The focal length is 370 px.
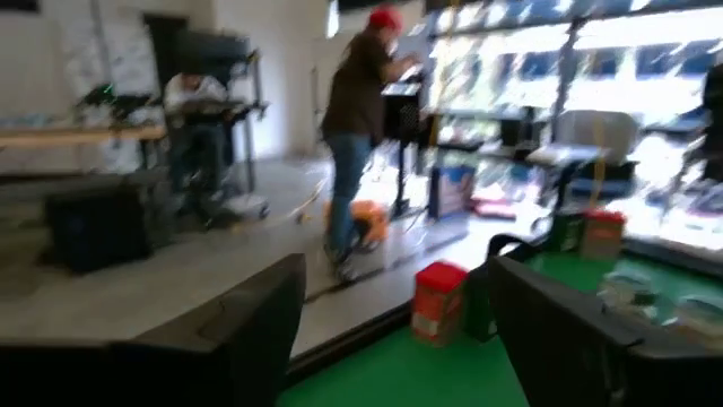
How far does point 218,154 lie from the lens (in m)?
3.233

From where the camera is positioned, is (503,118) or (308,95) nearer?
(503,118)

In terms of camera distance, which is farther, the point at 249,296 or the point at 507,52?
the point at 507,52

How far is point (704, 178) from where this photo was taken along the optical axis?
951 mm

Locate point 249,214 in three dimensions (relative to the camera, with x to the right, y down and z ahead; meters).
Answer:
(-1.029, 0.064, 3.254)

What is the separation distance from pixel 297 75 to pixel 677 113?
3964mm

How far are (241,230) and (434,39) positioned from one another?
99.62 inches

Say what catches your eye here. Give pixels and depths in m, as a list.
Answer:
- person (362,113): 1.837 m
- dark tin (480,305): 0.426 m
- red box (438,300): 0.411 m

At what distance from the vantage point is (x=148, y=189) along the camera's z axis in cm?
270.5

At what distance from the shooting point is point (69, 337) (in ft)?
5.705

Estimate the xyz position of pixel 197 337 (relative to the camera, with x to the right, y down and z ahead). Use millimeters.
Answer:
(-28, 22, 61)

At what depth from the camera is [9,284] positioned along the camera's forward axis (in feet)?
7.197

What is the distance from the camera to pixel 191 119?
297.0 centimetres

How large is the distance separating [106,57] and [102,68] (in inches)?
4.71

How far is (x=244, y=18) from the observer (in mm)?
4208

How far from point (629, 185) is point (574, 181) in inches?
23.06

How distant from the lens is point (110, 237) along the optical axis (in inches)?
92.75
